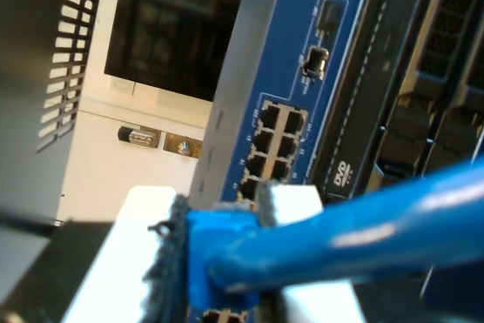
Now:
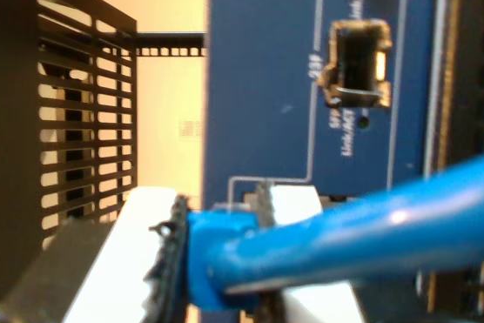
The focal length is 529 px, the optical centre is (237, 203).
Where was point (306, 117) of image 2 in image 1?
[293, 77]
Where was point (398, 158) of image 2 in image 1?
[321, 99]
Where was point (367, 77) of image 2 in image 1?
[317, 67]
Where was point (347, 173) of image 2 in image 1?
[303, 100]
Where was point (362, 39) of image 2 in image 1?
[318, 53]
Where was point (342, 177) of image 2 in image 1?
[300, 101]
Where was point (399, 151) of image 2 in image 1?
[321, 96]
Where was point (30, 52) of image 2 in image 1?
out of view
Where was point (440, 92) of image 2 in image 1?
[340, 80]
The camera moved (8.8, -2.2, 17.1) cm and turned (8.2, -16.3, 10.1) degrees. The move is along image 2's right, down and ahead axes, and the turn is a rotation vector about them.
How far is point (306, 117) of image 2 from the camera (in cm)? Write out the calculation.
Match in image 1: (293, 77)
Lens distortion: small
With the camera's turn undone = (293, 77) rotated by (-8.2, 16.3, -10.1) degrees = (432, 127)
Parallax in x = 432 - 306 = 126 px
Pixels from centre = 432 - 237 = 195 px
Depth = (focal length * move right - pixels from centre * move ahead) / parallax = (529 * 8.8 - 195 * 17.1) / 126 = (4655.2 - 3334.5) / 126 = 1320.7 / 126 = 10.5 cm
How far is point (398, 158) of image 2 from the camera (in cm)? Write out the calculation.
Match in image 1: (321, 99)
Lens distortion: small
With the camera's turn undone = (321, 99) rotated by (-8.2, 16.3, -10.1) degrees = (468, 143)
Parallax in x = 468 - 398 = 70 px
Pixels from centre = 468 - 237 = 231 px
Depth = (focal length * move right - pixels from centre * move ahead) / parallax = (529 * 8.8 - 231 * 17.1) / 70 = (4655.2 - 3950.1) / 70 = 705.1 / 70 = 10.1 cm
